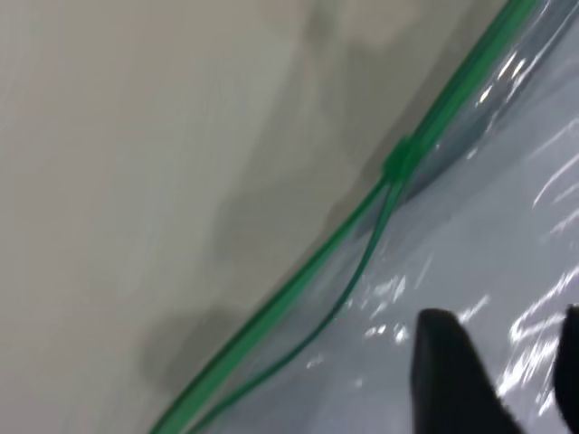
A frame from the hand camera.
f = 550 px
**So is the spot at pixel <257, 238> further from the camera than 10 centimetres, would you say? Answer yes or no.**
yes

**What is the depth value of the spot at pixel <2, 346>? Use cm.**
19.4

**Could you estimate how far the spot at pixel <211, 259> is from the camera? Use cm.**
20.5

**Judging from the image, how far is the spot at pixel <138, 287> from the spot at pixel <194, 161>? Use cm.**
5.1

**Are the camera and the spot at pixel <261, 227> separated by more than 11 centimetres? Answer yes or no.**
yes

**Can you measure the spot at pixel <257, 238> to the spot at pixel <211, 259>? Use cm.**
1.9

